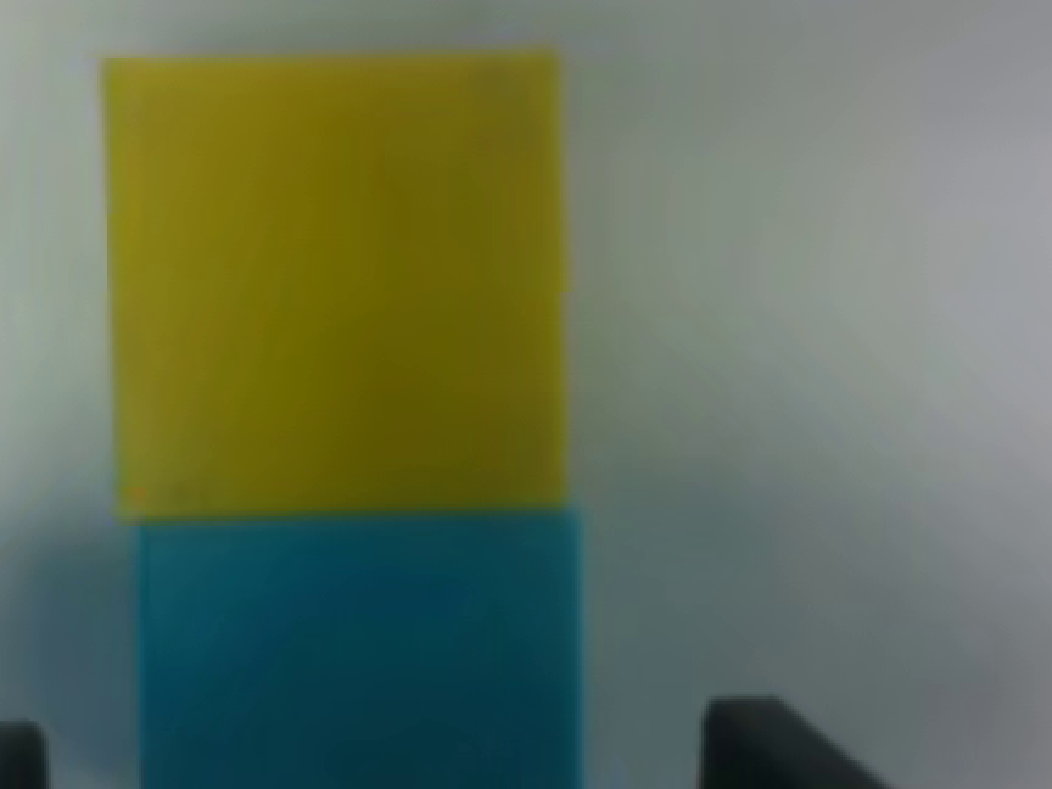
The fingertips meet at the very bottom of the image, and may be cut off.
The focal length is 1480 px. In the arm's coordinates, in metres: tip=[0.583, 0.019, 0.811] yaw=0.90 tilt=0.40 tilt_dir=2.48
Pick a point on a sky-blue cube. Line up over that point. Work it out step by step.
Sky-blue cube: at (361, 731)
Where the gripper would land: (334, 763)
Offset right in the picture ≈ 0.002 m
Offset up in the picture ≈ 0.003 m
Picture right, in the arm's axes = (cos(yaw), sin(yaw)) = (cos(0.90), sin(0.90)) = (0.622, 0.783)
Picture up, in the arm's axes = (-sin(yaw), cos(yaw)) = (-0.783, 0.622)
Move = offset right × picture right + offset up × picture up = 0.002 × (0.622, 0.783) + 0.003 × (-0.783, 0.622) = (-0.001, 0.003) m
Target = tip + move = (0.583, 0.019) + (-0.001, 0.003) = (0.582, 0.022) m
Length of the move = √((-0.001)² + 0.003²) = 0.003 m
Already lined up (within 0.02 m)? 0.003 < 0.02, so yes
